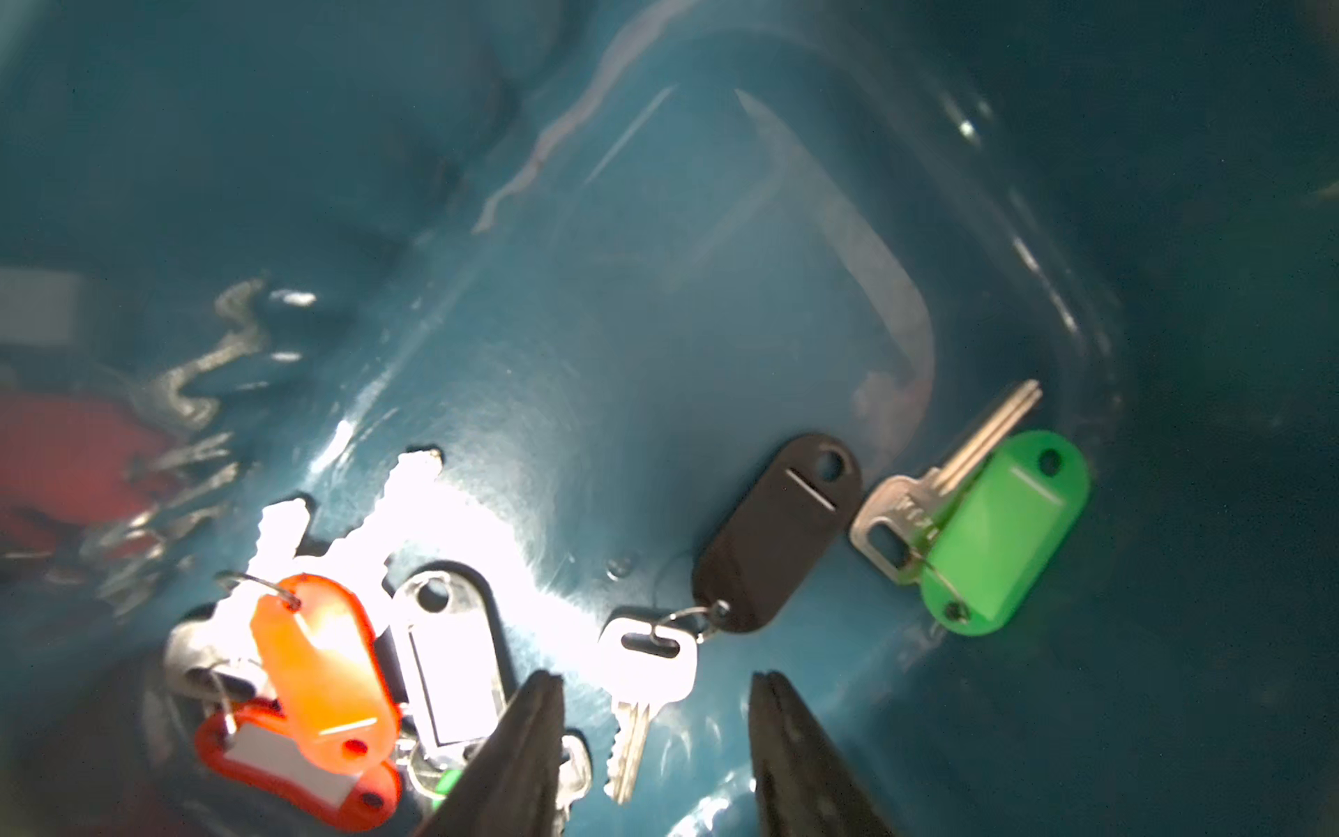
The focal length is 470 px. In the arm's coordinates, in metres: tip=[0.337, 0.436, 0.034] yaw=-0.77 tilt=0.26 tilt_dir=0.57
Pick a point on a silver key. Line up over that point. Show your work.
Silver key: at (650, 667)
Spot straight below the gripper: (651, 627)
Offset right in the picture ≈ 0.000 m
Offset up in the picture ≈ -0.011 m
Picture right, in the arm's axes = (cos(yaw), sin(yaw)) = (cos(-0.77), sin(-0.77)) = (0.718, -0.696)
Picture up, in the arm's axes = (-sin(yaw), cos(yaw)) = (0.696, 0.718)
Move = offset right * picture right + offset up * picture up = 0.000 * (0.718, -0.696) + (-0.011) * (0.696, 0.718) = (-0.008, -0.008) m
New position = tip + move = (0.337, 0.436) + (-0.008, -0.008) = (0.329, 0.428) m
Length of the move = sqrt((-0.008)^2 + (-0.008)^2) = 0.011 m
Lined up before moving (within 0.02 m)? 0.011 < 0.02, so yes
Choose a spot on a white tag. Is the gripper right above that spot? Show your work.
White tag: at (451, 660)
Spot straight below the gripper: (651, 627)
Offset right in the picture ≈ -0.047 m
Offset up in the picture ≈ -0.005 m
Picture right, in the arm's axes = (cos(yaw), sin(yaw)) = (cos(-0.77), sin(-0.77)) = (0.718, -0.696)
Picture up, in the arm's axes = (-sin(yaw), cos(yaw)) = (0.696, 0.718)
Move = offset right * picture right + offset up * picture up = -0.047 * (0.718, -0.696) + (-0.005) * (0.696, 0.718) = (-0.037, 0.029) m
New position = tip + move = (0.337, 0.436) + (-0.037, 0.029) = (0.300, 0.465) m
Length of the move = sqrt((-0.037)^2 + 0.029^2) = 0.047 m
Lined up (within 0.02 m)? 0.047 >= 0.02, so no
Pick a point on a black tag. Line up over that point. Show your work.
Black tag: at (779, 531)
Spot straight below the gripper: (651, 627)
Offset right in the picture ≈ 0.029 m
Offset up in the picture ≈ 0.023 m
Picture right, in the arm's axes = (cos(yaw), sin(yaw)) = (cos(-0.77), sin(-0.77)) = (0.718, -0.696)
Picture up, in the arm's axes = (-sin(yaw), cos(yaw)) = (0.696, 0.718)
Move = offset right * picture right + offset up * picture up = 0.029 * (0.718, -0.696) + 0.023 * (0.696, 0.718) = (0.037, -0.004) m
New position = tip + move = (0.337, 0.436) + (0.037, -0.004) = (0.374, 0.432) m
Length of the move = sqrt(0.037^2 + (-0.004)^2) = 0.037 m
Lined up before moving (within 0.02 m)? 0.037 >= 0.02, so no
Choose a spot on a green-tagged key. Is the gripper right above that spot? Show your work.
Green-tagged key: at (1002, 535)
Spot straight below the gripper: (651, 627)
Offset right in the picture ≈ 0.080 m
Offset up in the picture ≈ 0.024 m
Picture right, in the arm's axes = (cos(yaw), sin(yaw)) = (cos(-0.77), sin(-0.77)) = (0.718, -0.696)
Picture up, in the arm's axes = (-sin(yaw), cos(yaw)) = (0.696, 0.718)
Move = offset right * picture right + offset up * picture up = 0.080 * (0.718, -0.696) + 0.024 * (0.696, 0.718) = (0.074, -0.038) m
New position = tip + move = (0.337, 0.436) + (0.074, -0.038) = (0.411, 0.398) m
Length of the move = sqrt(0.074^2 + (-0.038)^2) = 0.083 m
Lined up (within 0.02 m)? 0.083 >= 0.02, so no
